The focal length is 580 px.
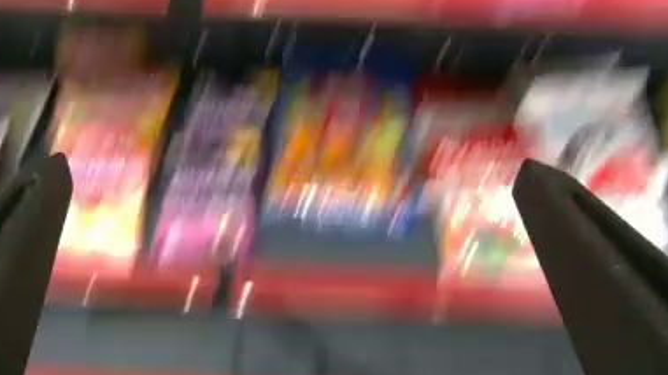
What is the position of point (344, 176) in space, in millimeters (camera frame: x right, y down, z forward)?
(9, -12, 615)

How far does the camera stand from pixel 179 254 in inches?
22.27

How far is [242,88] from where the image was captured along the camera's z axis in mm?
669

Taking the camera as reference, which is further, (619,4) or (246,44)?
(246,44)

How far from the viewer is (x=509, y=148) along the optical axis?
654mm

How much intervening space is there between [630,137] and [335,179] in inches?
13.24

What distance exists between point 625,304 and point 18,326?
9.6cm

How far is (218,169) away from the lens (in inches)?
24.36

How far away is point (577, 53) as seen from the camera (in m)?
0.749

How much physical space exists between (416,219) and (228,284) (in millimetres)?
211

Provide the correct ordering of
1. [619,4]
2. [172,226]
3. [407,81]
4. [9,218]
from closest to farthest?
[9,218], [619,4], [172,226], [407,81]

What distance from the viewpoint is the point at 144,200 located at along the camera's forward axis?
23.12 inches

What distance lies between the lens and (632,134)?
2.253ft

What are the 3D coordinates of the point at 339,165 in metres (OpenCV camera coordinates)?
(0.004, -0.023, 0.620)

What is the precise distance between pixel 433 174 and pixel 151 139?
0.308 m

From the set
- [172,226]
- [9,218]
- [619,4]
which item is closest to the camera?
[9,218]

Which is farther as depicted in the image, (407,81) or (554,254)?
(407,81)

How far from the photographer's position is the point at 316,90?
0.662 metres

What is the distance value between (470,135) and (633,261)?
0.575m

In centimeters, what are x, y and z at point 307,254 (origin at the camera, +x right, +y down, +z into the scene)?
(-2.8, 7.0, 59.0)

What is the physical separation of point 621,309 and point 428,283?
52.7 centimetres

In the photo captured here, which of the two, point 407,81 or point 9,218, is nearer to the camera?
point 9,218

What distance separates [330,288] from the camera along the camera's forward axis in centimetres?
59.5
